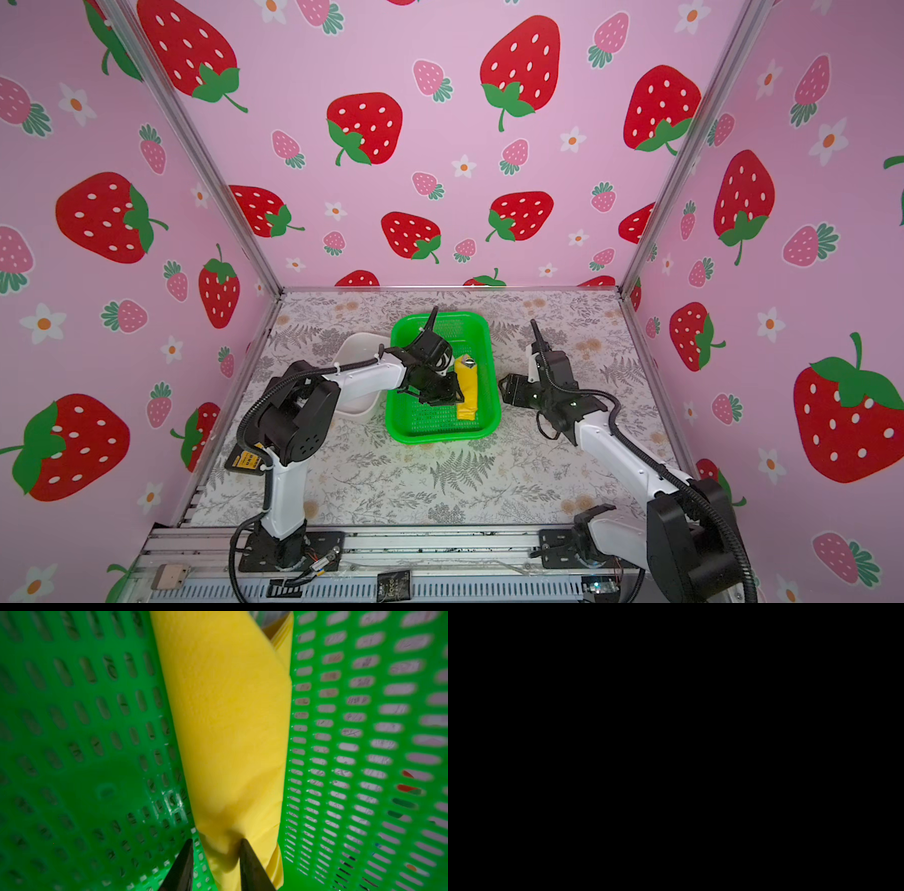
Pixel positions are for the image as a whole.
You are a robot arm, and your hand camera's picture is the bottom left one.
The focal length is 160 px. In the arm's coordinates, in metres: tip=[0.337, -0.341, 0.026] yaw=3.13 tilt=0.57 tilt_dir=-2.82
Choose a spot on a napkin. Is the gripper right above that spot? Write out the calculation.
Napkin: pixel (225, 720)
Spot straight below the gripper: (216, 849)
Error right in the image ≈ -0.001 m
Error up in the image ≈ 0.071 m
Image right, in the arm's axes = (cos(yaw), sin(yaw)) = (cos(3.13), sin(3.13)) = (-1.000, 0.012)
Image up, in the arm's axes = (-sin(yaw), cos(yaw)) = (-0.012, -1.000)
Move = error right × image right + error up × image up = -0.001 × (-1.000, 0.012) + 0.071 × (-0.012, -1.000) = (0.000, -0.071) m
Target = tip + move = (0.337, -0.341) + (0.000, -0.071) = (0.337, -0.412) m
Length of the move = √(0.000² + (-0.071)²) = 0.071 m
Lined up (within 0.02 m)? 0.071 ≥ 0.02, so no
